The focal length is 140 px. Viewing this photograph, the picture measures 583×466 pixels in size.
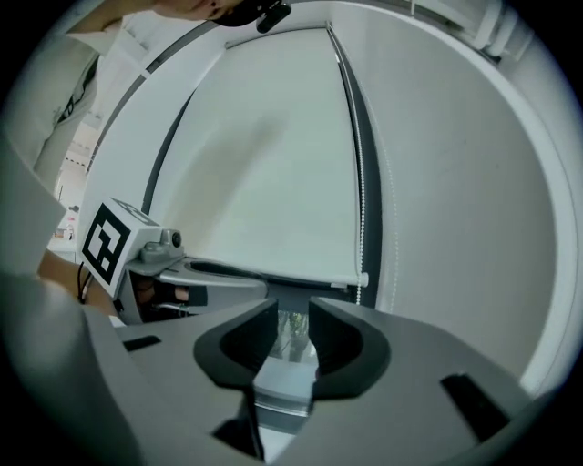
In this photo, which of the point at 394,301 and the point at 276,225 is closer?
the point at 394,301

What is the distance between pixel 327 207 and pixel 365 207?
0.235ft

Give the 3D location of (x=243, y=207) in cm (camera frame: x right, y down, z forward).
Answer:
(-10.7, -4.8, 29.0)

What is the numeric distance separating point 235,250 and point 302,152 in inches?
10.40

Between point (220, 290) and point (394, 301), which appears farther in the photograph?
point (394, 301)

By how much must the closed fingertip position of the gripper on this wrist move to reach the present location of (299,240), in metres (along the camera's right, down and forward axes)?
(0.019, -0.033, 0.148)

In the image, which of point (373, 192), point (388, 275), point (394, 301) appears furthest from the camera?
point (373, 192)

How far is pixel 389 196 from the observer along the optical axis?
19.9 cm

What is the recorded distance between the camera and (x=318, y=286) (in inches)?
10.65

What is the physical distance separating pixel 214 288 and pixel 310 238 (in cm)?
18.2

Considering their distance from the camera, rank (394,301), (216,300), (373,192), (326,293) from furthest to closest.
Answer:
1. (326,293)
2. (373,192)
3. (394,301)
4. (216,300)

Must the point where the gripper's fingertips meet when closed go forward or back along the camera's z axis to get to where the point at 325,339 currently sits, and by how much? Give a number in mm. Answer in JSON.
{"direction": "back", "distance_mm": 27}

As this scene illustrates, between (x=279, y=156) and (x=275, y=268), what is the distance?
249mm

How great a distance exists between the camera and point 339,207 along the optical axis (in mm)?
252

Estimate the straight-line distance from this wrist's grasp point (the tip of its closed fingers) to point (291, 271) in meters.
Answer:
0.143

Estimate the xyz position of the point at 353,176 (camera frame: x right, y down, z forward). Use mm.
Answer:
(124, -110, 255)

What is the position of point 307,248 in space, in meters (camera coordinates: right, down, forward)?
(0.027, 0.035, 0.249)

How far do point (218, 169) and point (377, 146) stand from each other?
387 mm

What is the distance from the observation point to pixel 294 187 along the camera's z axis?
27.5 cm

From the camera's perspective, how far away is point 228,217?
29.3 cm

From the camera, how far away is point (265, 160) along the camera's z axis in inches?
11.89

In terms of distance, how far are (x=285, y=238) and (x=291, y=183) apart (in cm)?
11.6

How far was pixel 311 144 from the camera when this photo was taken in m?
0.289

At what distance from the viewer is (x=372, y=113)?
9.05 inches

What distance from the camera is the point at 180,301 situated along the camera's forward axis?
0.306ft

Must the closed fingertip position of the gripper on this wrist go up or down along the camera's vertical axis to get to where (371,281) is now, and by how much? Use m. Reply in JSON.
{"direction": "down", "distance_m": 0.037}

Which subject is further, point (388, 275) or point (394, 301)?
point (388, 275)
